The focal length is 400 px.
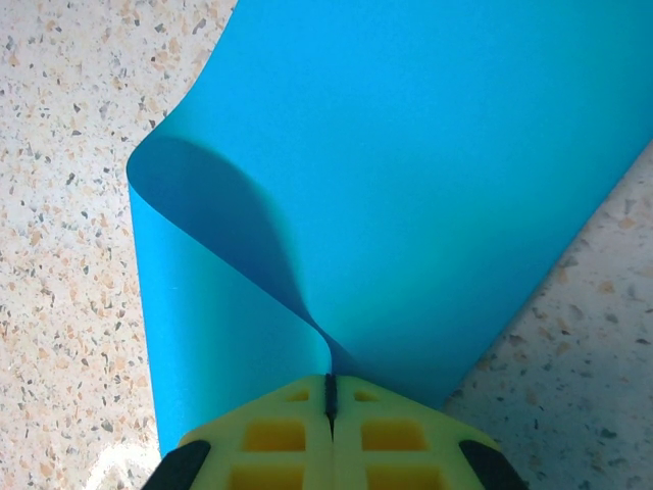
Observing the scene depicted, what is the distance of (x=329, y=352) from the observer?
0.308ft

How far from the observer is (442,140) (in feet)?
0.278

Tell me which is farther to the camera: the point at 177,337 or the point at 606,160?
the point at 177,337

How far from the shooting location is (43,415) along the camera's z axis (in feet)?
0.427

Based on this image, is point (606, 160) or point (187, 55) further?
point (187, 55)

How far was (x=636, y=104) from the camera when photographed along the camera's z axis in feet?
0.236

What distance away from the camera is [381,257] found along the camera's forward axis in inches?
3.53

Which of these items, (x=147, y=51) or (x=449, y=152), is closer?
(x=449, y=152)

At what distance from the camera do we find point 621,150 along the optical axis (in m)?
0.074

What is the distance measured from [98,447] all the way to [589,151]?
0.152 m

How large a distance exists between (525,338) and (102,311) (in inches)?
4.57

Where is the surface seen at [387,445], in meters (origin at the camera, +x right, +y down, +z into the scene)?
(0.011, 0.036, 0.073)

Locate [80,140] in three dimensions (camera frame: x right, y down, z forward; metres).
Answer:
(-0.077, -0.034, 0.123)

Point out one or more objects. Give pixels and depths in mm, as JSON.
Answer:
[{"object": "sheet", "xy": [429, 184], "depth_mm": 86}]

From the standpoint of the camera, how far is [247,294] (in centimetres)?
9.8

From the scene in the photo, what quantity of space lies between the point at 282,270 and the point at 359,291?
0.020 m

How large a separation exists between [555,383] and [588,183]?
4.0 cm

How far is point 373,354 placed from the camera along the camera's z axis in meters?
0.090
